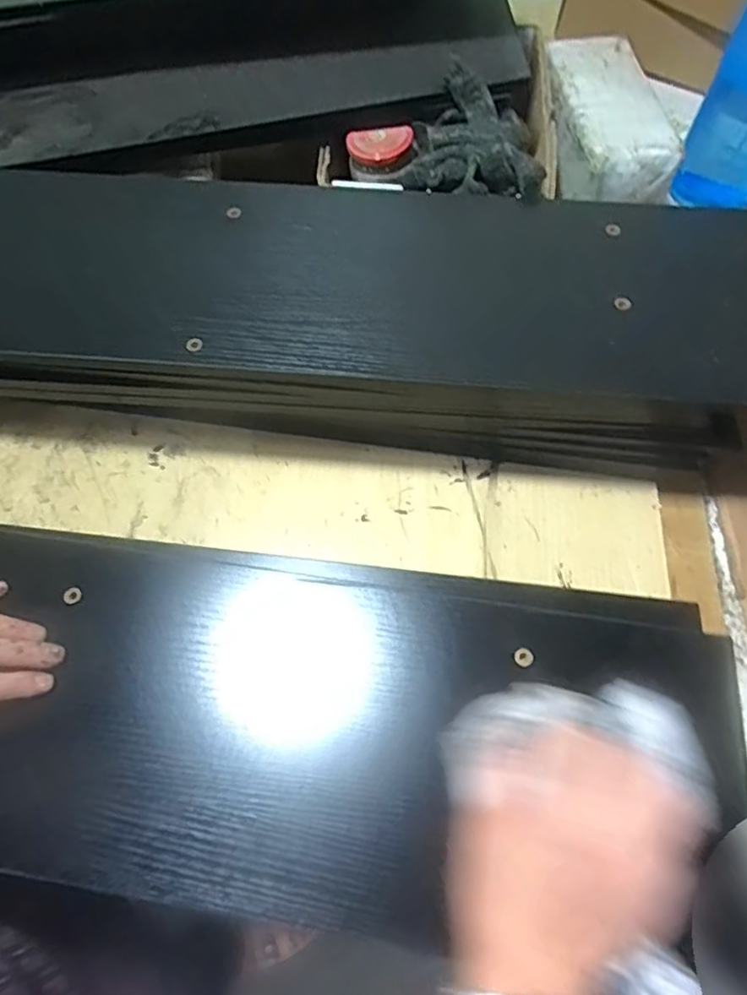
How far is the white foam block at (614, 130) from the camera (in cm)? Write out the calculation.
Edges: (614, 37), (614, 203)
Physical size ≈ 18.1 cm
Size in pixels = 203 − 37 = 166 px
Focal length ≈ 600 px
Depth = focal length × physical size ÷ size in pixels = 600 × 18.1 ÷ 166 = 65.4 cm
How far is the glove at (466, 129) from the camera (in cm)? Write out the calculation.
Edges: (397, 173), (545, 173)
Physical size ≈ 13.6 cm
Size in pixels = 545 − 397 = 148 px
Depth = focal length × physical size ÷ size in pixels = 600 × 13.6 ÷ 148 = 55.1 cm
